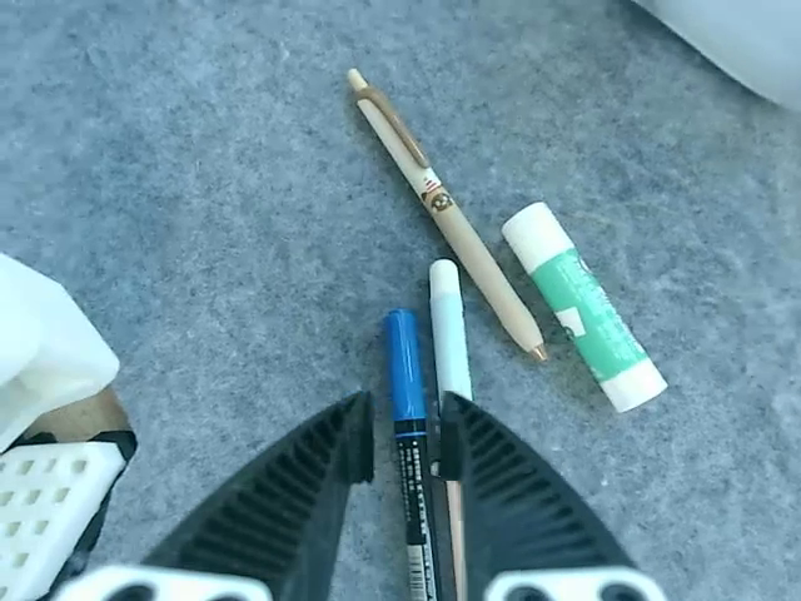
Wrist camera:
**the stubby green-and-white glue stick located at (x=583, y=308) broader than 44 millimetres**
No.

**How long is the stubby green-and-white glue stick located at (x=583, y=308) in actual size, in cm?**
8.0 centimetres.

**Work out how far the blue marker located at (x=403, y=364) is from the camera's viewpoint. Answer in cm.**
20.2 centimetres.

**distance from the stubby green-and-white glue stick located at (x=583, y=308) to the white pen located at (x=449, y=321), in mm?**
48 millimetres.

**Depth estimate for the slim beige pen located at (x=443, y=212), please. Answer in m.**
0.217 metres.

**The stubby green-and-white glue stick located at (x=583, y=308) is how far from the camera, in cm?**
19.9 centimetres.

